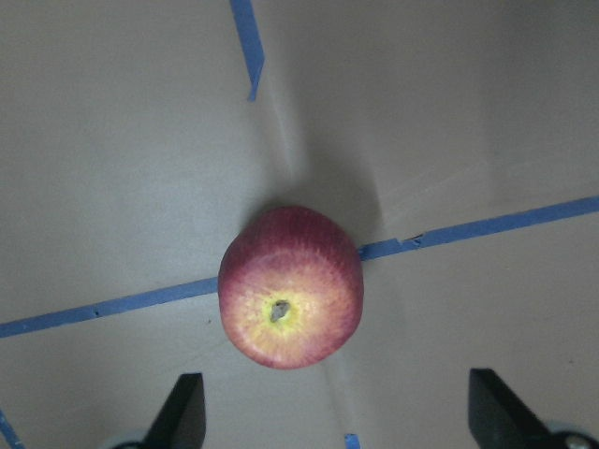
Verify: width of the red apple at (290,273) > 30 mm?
Yes
